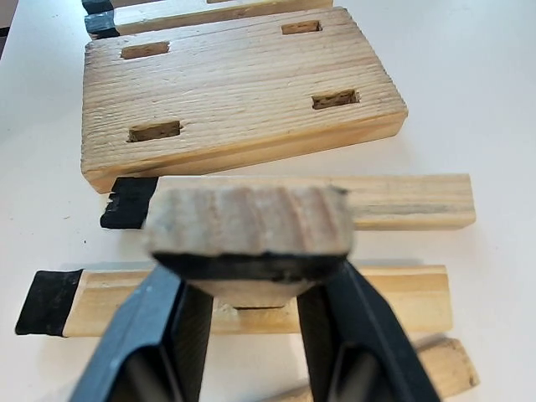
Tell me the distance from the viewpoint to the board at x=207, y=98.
From the lens, the board at x=207, y=98 is about 172 millimeters away.
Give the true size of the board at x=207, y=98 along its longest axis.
From one end to the other, the board at x=207, y=98 is roughly 213 millimeters.
